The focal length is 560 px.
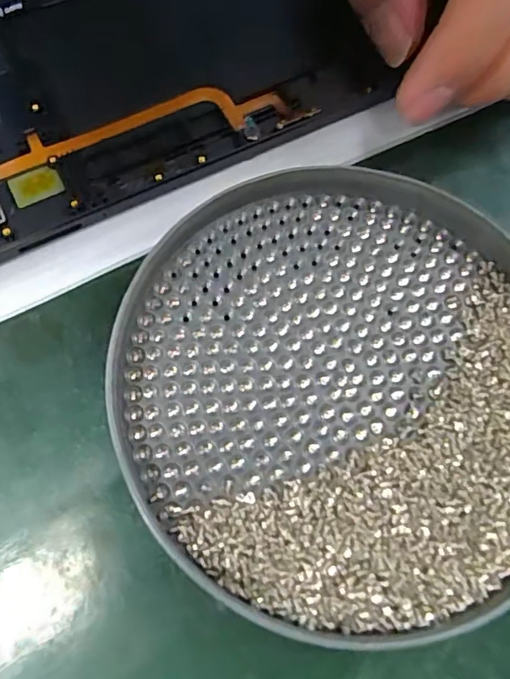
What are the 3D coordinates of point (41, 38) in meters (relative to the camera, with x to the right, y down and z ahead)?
(-0.073, -0.103, 0.179)

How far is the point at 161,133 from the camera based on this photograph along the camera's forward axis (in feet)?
0.56

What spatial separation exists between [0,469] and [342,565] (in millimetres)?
86

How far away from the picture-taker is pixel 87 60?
181 millimetres

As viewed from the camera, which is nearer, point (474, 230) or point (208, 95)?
point (474, 230)

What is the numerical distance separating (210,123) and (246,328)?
0.236 ft

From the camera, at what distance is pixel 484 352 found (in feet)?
0.48

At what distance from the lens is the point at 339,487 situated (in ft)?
0.44

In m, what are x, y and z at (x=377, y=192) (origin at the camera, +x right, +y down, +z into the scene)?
(0.035, -0.043, 0.160)

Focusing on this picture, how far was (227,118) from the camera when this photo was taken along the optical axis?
0.569 feet

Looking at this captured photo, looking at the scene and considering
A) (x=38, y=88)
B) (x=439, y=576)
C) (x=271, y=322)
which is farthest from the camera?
(x=38, y=88)

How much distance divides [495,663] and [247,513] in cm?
6.5

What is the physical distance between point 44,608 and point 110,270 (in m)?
0.09

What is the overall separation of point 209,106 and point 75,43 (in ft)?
0.18

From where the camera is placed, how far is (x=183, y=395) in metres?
0.14

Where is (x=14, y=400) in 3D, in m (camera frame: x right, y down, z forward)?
(-0.064, 0.016, 0.145)

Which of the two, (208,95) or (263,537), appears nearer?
(263,537)

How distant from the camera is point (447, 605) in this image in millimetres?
126

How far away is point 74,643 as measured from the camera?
0.423 ft

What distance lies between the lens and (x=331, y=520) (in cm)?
13.1

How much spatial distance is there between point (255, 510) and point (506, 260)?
3.63 inches

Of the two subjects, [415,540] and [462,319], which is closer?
[415,540]

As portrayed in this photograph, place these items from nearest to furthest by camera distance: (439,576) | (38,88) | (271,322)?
1. (439,576)
2. (271,322)
3. (38,88)
